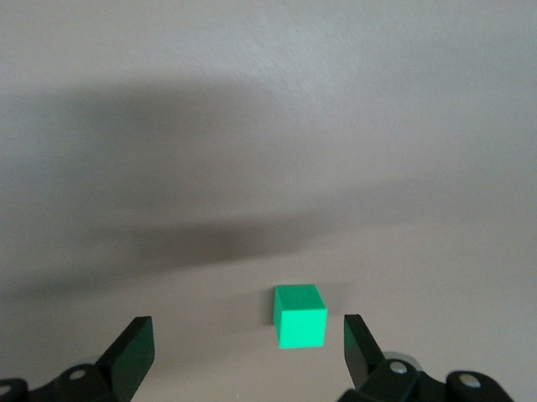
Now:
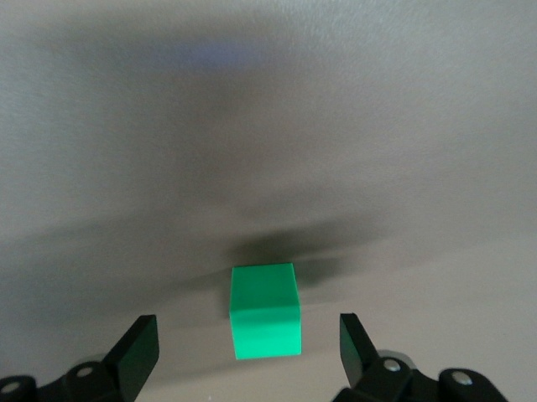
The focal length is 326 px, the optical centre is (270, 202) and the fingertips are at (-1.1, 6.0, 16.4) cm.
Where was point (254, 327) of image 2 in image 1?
[295, 322]
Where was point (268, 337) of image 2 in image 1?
[303, 329]
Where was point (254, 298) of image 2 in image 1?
[294, 304]
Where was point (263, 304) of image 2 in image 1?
[301, 307]
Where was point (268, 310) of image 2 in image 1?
[305, 310]
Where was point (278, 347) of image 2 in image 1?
[308, 337]
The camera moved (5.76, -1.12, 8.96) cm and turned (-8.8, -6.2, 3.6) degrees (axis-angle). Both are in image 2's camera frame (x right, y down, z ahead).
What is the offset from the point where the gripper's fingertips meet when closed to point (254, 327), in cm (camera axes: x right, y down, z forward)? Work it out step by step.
Same point in image 1: (295, 322)
Lens distortion: small
With the camera's turn undone = (295, 322) rotated by (8.8, 6.2, -3.6) degrees = (335, 266)
Parallax in x = 335 - 254 = 81 px
Pixels from centre = 335 - 270 = 65 px
Depth = (focal length · move right - pixels from centre · move ahead) / parallax = (326 · 5.76 - 65 · 8.96) / 81 = (1877.76 - 582.4) / 81 = 1295.36 / 81 = 16.0 cm
Right of the camera = (x - centre x) · depth / focal length = (254 - 270) · 16.0 / 326 = -0.8 cm
Down from the camera = (y - centre y) · depth / focal length = (327 - 202) · 16.0 / 326 = 6.1 cm
From the fingertips = (right, down, depth) - fingertips = (-0.8, 6.1, 16.0) - (-1.1, 6.0, 16.4) = (0.3, 0.1, -0.4) cm
Would the fingertips close on that exact spot? yes
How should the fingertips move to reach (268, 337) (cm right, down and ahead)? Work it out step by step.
Same point in image 1: (303, 329)
Lens distortion: small
With the camera's turn undone = (303, 329) rotated by (8.8, 6.2, -3.6) degrees = (343, 273)
Parallax in x = 343 - 268 = 75 px
Pixels from centre = 343 - 270 = 73 px
Depth = (focal length · move right - pixels from centre · move ahead) / parallax = (326 · 5.76 - 73 · 8.96) / 75 = (1877.76 - 654.08) / 75 = 1223.68 / 75 = 16.3 cm
Right of the camera = (x - centre x) · depth / focal length = (268 - 270) · 16.3 / 326 = -0.1 cm
Down from the camera = (y - centre y) · depth / focal length = (337 - 202) · 16.3 / 326 = 6.8 cm
From the fingertips = (right, down, depth) - fingertips = (-0.1, 6.8, 16.3) - (-1.1, 6.0, 16.4) = (1.0, 0.8, -0.1) cm
Would the fingertips close on that exact spot? yes
